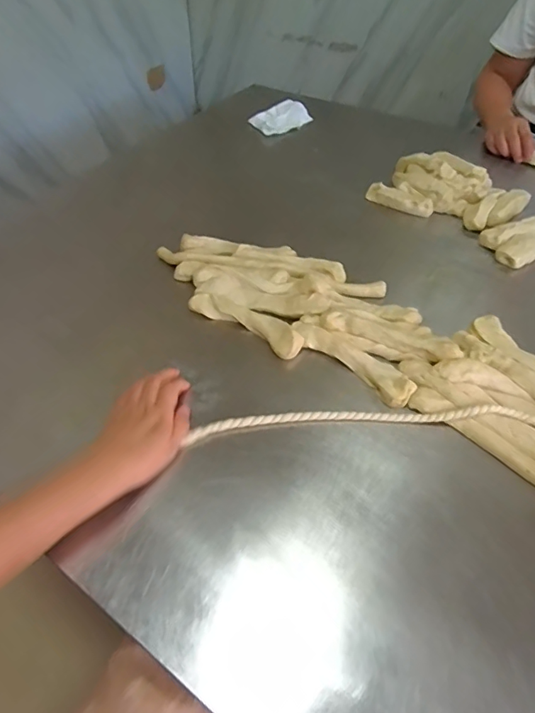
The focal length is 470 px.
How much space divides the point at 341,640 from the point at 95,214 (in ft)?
2.90

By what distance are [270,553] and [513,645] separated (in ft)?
0.68

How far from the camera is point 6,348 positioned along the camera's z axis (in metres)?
1.00

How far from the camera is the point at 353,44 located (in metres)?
1.43

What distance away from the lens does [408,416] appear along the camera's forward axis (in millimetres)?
536

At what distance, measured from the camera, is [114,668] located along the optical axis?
0.54 meters

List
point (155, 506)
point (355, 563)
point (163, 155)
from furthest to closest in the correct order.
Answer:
1. point (163, 155)
2. point (155, 506)
3. point (355, 563)

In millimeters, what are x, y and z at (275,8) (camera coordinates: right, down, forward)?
(28, -1133, 1446)

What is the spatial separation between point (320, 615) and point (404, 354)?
1.007ft

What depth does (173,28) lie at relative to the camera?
1.48 m

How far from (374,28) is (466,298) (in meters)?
1.16

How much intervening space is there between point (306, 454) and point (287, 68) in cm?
148.2

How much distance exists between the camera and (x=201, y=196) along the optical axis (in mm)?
1108

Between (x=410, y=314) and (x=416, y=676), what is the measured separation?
0.40 meters

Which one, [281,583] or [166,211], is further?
[166,211]

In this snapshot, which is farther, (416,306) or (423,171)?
(423,171)

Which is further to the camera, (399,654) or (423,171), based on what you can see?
(423,171)

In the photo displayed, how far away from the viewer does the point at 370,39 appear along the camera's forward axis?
1.40 m

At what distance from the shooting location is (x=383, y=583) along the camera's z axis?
1.404 ft

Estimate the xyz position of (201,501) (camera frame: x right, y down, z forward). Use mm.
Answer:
(-68, 145, 482)

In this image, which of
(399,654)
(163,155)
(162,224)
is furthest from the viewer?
(162,224)

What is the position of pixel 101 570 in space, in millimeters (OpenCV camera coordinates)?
(-155, 199, 447)

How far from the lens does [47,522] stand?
0.43 m
